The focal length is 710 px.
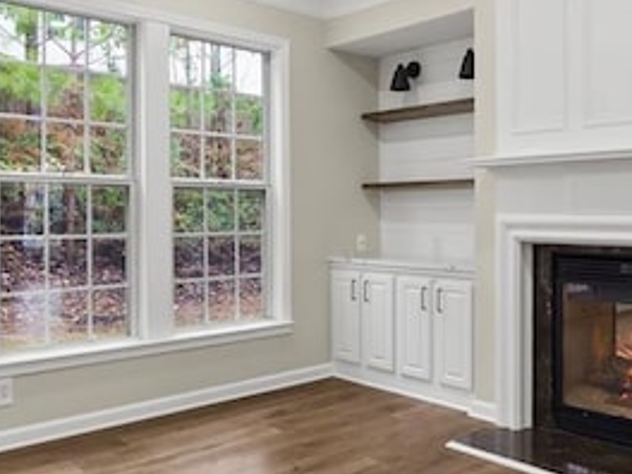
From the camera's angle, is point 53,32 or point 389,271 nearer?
point 53,32

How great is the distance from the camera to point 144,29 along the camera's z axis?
426 cm

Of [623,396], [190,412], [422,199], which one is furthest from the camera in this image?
[422,199]

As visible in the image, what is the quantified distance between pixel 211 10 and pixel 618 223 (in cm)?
280

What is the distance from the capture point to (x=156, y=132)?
4317mm

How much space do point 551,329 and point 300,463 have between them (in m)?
1.51

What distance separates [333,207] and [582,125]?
215 cm

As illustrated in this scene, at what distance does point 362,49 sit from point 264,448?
293 centimetres

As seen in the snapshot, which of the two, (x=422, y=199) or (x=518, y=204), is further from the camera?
(x=422, y=199)

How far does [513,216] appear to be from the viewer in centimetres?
382

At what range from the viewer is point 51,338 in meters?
4.02

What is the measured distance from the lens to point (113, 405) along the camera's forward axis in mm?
4153

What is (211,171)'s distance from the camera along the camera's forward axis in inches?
185

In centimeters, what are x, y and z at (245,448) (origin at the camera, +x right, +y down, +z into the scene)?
(-36, 109, 371)

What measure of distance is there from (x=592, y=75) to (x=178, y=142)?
98.5 inches

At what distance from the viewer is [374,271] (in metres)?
4.88

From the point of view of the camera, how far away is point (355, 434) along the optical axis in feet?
12.8

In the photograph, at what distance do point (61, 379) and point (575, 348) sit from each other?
2.80m

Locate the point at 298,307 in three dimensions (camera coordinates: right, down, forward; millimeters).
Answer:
(-117, 493, 5025)

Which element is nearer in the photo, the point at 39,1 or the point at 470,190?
the point at 39,1

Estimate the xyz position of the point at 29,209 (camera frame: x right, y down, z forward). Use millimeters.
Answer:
(-1537, -153, 3913)

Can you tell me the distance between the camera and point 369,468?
11.2 feet

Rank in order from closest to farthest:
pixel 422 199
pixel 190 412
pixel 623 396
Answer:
pixel 623 396 → pixel 190 412 → pixel 422 199
